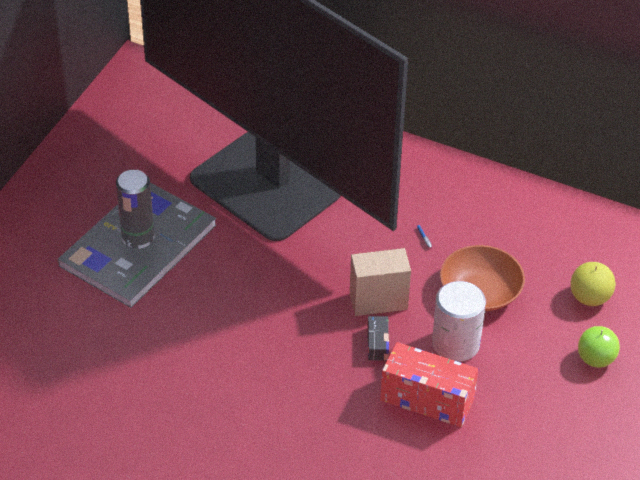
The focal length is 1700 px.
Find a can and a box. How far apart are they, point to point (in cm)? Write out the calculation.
Can: at (135, 209), depth ≈ 265.2 cm
Box: at (428, 384), depth ≈ 247.7 cm
Offset across the image ≈ 51.5 cm
Depth offset = 265.2 − 247.7 = 17.5 cm
Total distance = √(offset across the image² + depth offset²) = √(51.5² + 17.5²) = 54.4 cm
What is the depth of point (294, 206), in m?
2.804
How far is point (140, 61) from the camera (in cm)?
305.7
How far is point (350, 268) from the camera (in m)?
2.645
